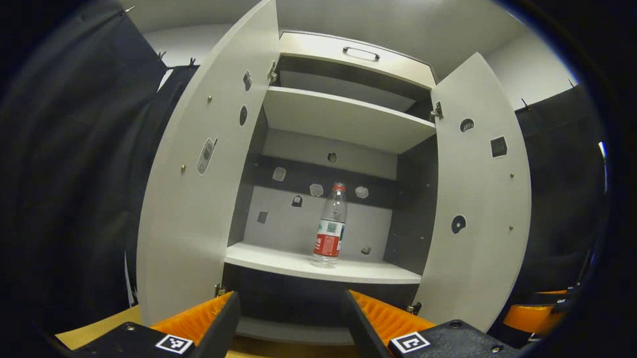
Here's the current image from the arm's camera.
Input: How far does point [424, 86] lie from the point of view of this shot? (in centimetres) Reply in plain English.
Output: The distance between the camera and point [424, 86] comes out to 53.4 cm.
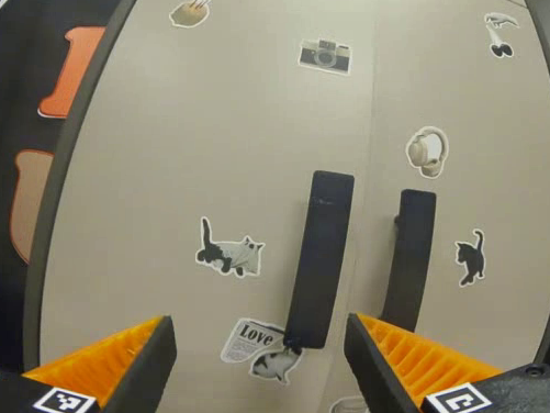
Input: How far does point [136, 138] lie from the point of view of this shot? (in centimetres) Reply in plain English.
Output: The distance between the camera and point [136, 138] comes out to 27.6 cm.
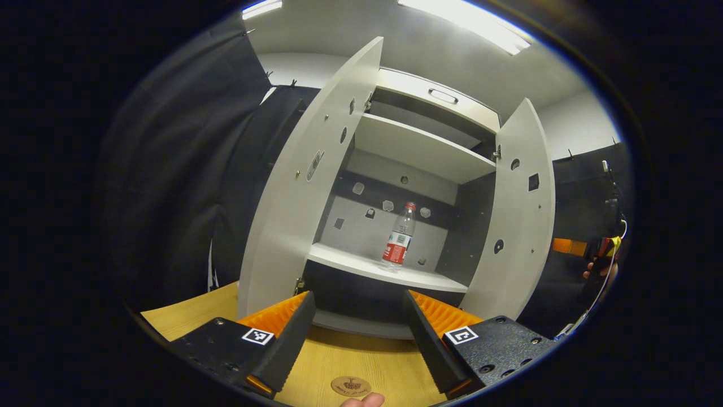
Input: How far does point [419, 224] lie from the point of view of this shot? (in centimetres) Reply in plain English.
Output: The distance between the camera and point [419, 224] comes out to 71.0 cm.
